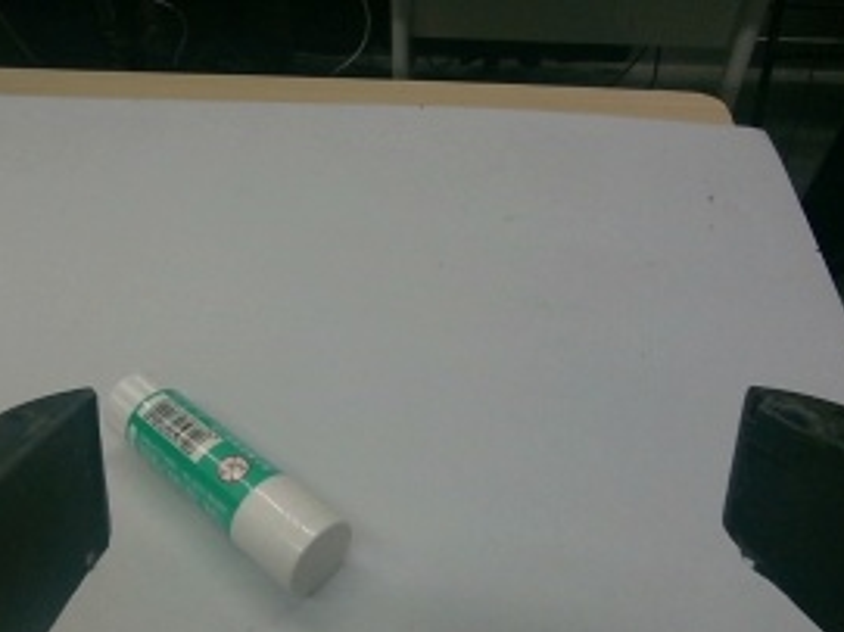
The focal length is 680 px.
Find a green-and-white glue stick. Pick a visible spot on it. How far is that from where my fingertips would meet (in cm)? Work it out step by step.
Where the fingertips would meet: at (404, 412), depth ≈ 11.2 cm
Green-and-white glue stick: at (284, 527), depth ≈ 18.7 cm
Forward = object depth - fingertip depth = 18.7 - 11.2 = 7.5 cm
Right of the fingertips ≈ -2.7 cm
Down from the fingertips ≈ 3.6 cm
Straight-line distance = √(forward² + right² + down²) = √(7.5² + (-2.7)² + 3.6²) = 8.7 cm
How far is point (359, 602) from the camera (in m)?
0.197
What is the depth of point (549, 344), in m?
0.268
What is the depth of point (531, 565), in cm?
20.2
